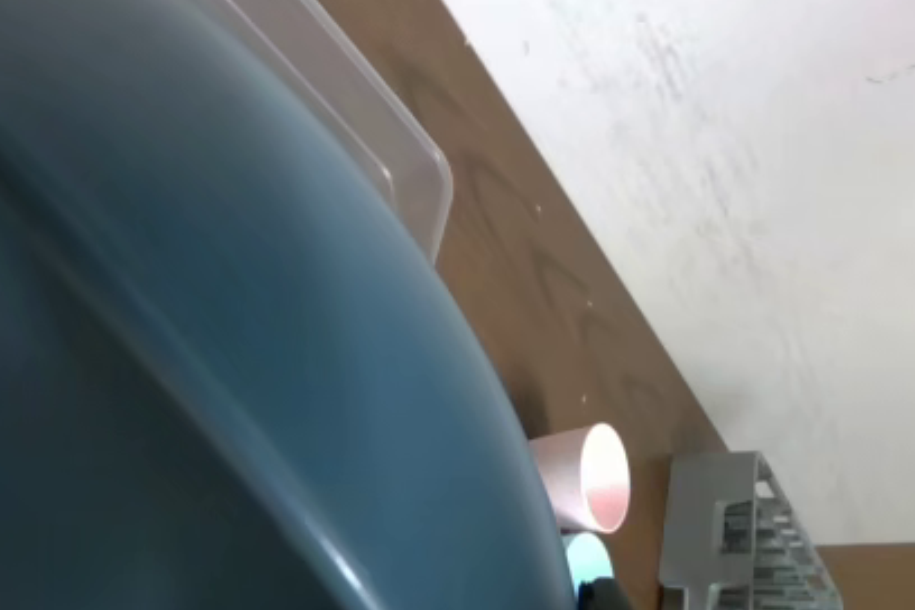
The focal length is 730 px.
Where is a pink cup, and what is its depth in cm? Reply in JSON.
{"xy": [584, 467], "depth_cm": 52.5}
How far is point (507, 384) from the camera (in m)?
0.585
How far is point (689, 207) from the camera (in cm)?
71.0
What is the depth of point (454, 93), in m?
0.576
